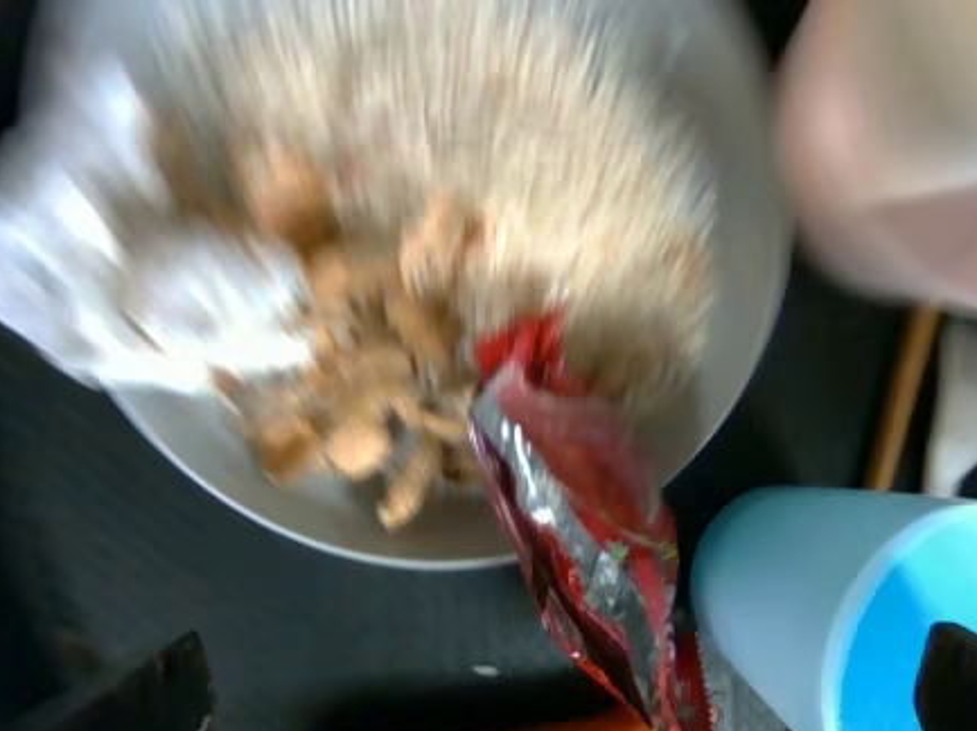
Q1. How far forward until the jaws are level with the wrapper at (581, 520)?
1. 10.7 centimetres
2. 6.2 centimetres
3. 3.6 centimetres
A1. 2

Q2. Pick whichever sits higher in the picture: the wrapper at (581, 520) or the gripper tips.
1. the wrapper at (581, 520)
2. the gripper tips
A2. 1

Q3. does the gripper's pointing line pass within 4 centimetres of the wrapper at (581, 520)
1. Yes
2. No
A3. 1

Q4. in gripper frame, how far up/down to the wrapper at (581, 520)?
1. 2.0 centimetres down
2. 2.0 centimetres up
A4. 1

